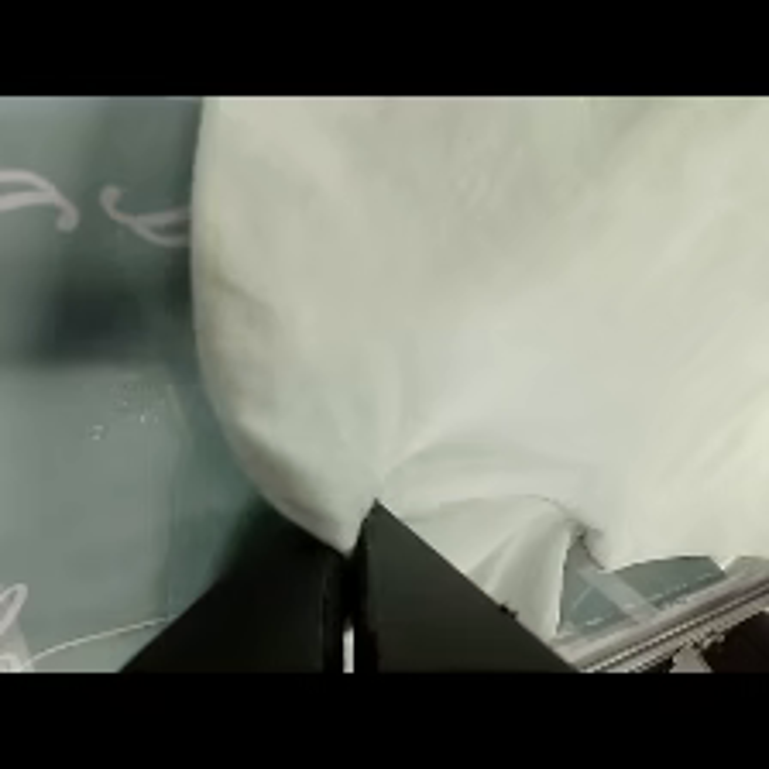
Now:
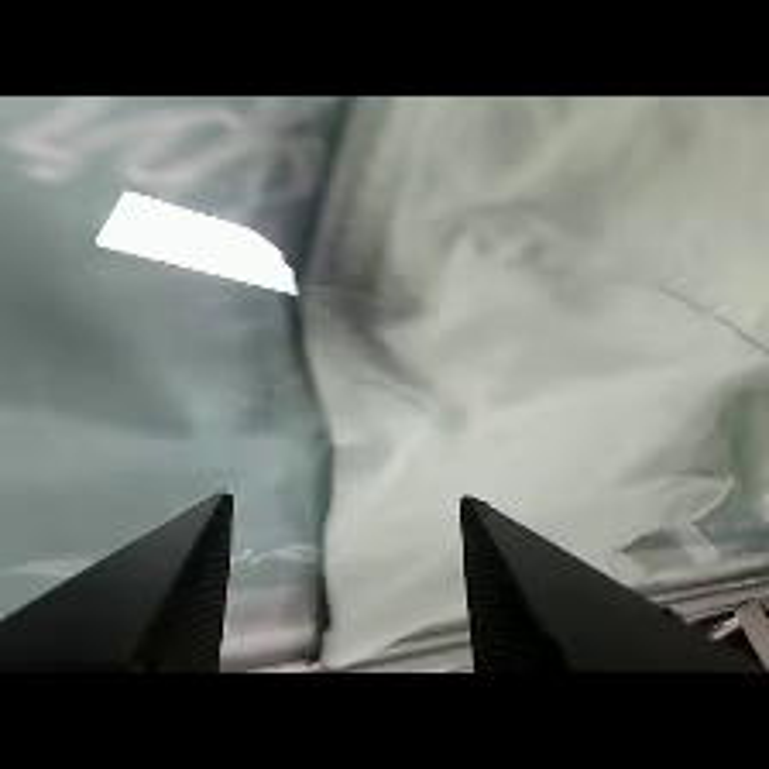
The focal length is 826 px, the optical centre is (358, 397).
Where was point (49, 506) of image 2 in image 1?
out of view
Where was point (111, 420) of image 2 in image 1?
out of view
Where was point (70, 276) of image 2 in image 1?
out of view
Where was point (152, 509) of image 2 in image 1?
out of view
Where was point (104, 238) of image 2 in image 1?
out of view
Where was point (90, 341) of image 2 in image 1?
out of view
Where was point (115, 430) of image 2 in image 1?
out of view
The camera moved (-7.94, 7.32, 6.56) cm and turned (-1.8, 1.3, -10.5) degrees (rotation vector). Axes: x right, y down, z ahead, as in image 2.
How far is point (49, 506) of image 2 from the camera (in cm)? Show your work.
Match in image 1: out of view, so can't triangulate
Depth ~ 18.5 cm
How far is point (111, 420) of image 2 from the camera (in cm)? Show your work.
Match in image 1: out of view, so can't triangulate
Depth ~ 17.0 cm
